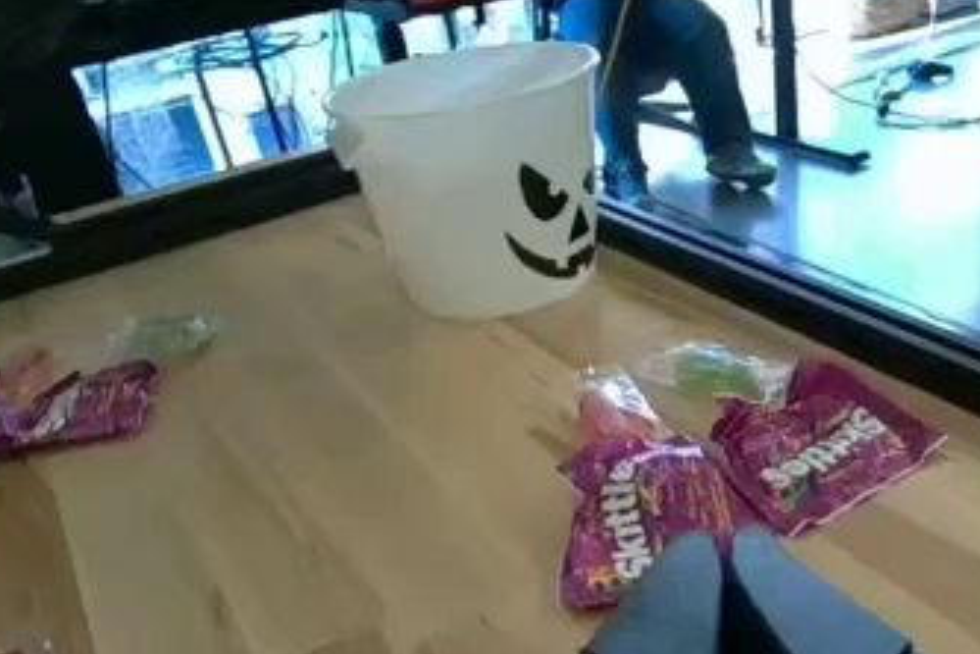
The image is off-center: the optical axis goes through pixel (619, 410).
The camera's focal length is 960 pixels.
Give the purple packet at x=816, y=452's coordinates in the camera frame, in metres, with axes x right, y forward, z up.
(0.071, 0.362, -0.016)
